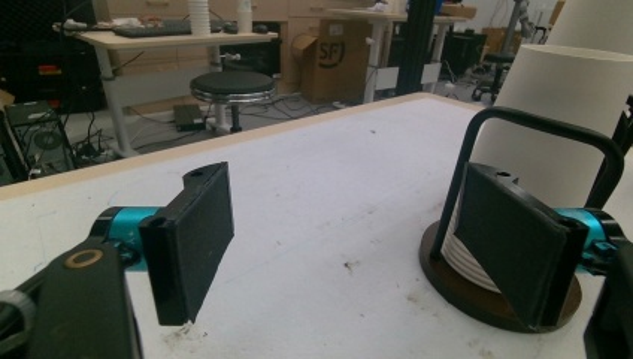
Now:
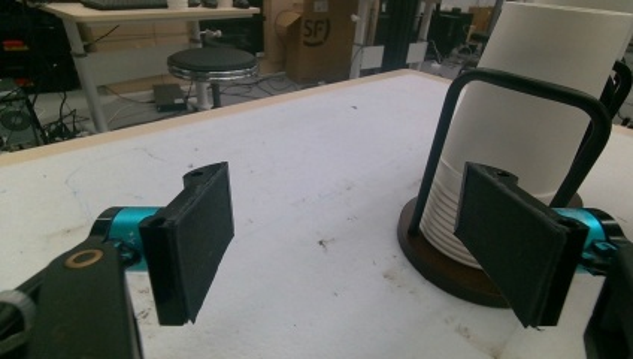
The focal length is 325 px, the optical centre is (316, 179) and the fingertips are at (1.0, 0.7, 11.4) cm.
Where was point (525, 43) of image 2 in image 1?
[540, 85]
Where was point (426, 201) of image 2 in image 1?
[447, 226]
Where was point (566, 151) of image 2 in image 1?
[583, 185]
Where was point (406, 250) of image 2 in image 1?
[429, 274]
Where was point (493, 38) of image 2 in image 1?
[509, 80]
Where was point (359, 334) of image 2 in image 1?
[385, 354]
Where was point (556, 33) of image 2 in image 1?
[567, 77]
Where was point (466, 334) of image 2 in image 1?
[489, 357]
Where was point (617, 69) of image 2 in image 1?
[630, 103]
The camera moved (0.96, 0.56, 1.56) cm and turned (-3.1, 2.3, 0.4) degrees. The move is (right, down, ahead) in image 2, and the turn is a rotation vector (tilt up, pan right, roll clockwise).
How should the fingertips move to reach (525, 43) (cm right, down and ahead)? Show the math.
Match in image 1: (540, 85)
Lens distortion: small
Corrected for the turn = (540, 85) rotated by (3.1, -2.3, -0.4) degrees = (524, 67)
Shift in y = 67 - 43 = 24 px
Pixels from centre = 67 - 179 = -112 px
Depth = (focal length × move down - pixels from centre × move ahead) / shift = (325 × 0.56 - (-112) × 1.56) / 24 = (182 - (-174.72)) / 24 = 356.72 / 24 = 14.9 cm
Right of the camera = (x - centre x) × depth / focal length = (525 - 316) × 14.9 / 325 = 9.6 cm
Down from the camera = (y - centre y) × depth / focal length = (43 - 179) × 14.9 / 325 = -6.2 cm
Offset = (right, down, depth) - fingertips = (9.6, -6.2, 14.9) - (1.0, 0.7, 11.4) = (8.6, -6.9, 3.5) cm
Between the fingers? no
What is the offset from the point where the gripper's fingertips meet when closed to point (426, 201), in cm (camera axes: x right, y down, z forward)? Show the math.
Match in image 1: (447, 226)
Lens distortion: small
Corrected for the turn = (447, 226) rotated by (3.1, -2.3, -0.4) degrees = (432, 207)
Shift in x = 432 - 426 = 6 px, too small to triangulate
Depth ≈ 21.1 cm
Right of the camera = (x - centre x) × depth / focal length = (426 - 316) × 21.1 / 325 = 7.1 cm
Down from the camera = (y - centre y) × depth / focal length = (201 - 179) × 21.1 / 325 = 1.4 cm
Offset = (right, down, depth) - fingertips = (7.1, 1.4, 21.1) - (1.0, 0.7, 11.4) = (6.1, 0.7, 9.7) cm
Between the fingers? no
